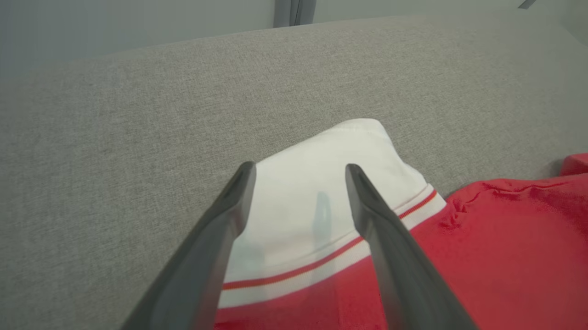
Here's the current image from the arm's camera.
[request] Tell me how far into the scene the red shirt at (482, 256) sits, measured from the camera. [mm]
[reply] The depth is 154 mm.
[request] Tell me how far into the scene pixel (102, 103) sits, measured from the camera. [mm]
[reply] The depth is 163 mm.
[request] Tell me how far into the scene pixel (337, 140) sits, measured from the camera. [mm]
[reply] The depth is 154 mm.
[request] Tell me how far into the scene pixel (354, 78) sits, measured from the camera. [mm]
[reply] The depth is 214 mm.
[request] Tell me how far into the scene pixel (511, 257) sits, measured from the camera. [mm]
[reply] The depth is 157 mm.
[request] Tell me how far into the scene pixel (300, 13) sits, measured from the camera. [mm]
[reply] The depth is 592 mm.
